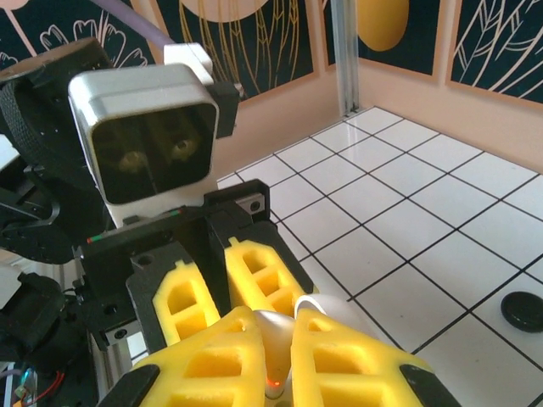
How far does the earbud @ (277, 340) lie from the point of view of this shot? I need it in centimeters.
10 centimeters.
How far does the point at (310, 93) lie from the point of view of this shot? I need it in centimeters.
84 centimeters.
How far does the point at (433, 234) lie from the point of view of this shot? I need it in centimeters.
51 centimeters.
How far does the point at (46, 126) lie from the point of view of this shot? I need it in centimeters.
17 centimeters.
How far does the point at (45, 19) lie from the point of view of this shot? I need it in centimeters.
53 centimeters.
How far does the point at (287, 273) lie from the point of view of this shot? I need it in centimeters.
13 centimeters.
